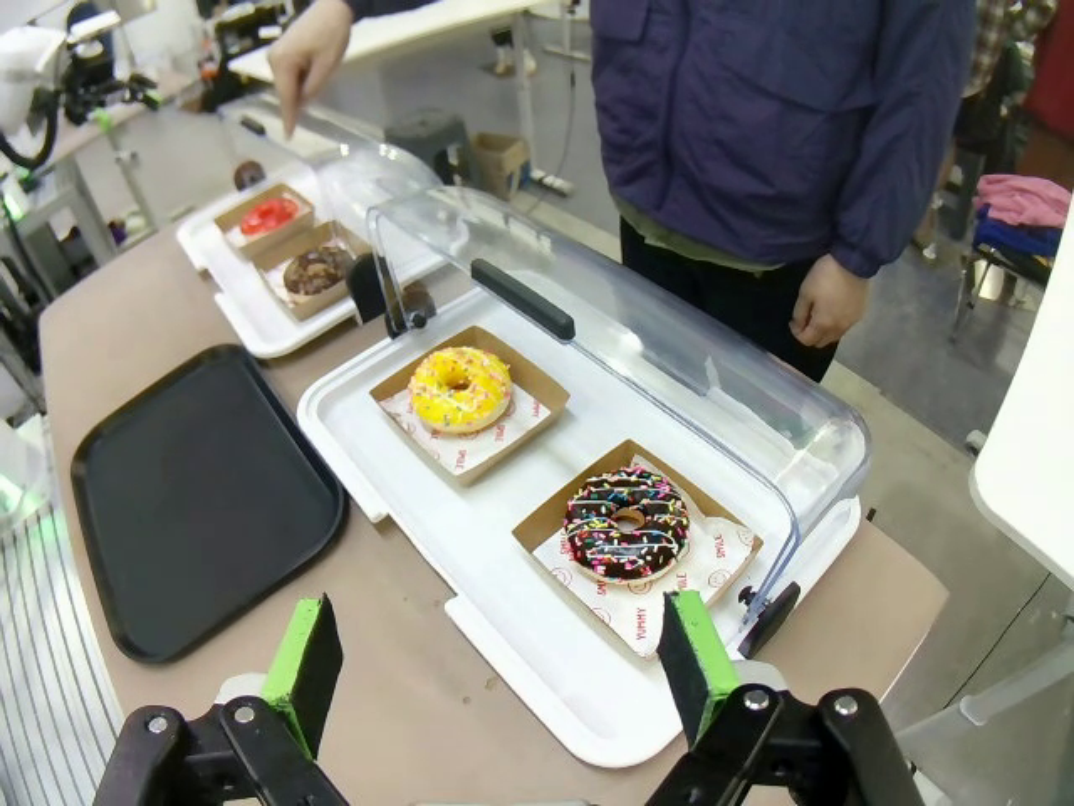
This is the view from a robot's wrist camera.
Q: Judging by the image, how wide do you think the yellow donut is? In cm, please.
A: 9.2
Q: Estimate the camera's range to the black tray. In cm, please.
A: 52.9
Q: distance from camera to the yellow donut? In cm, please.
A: 55.7
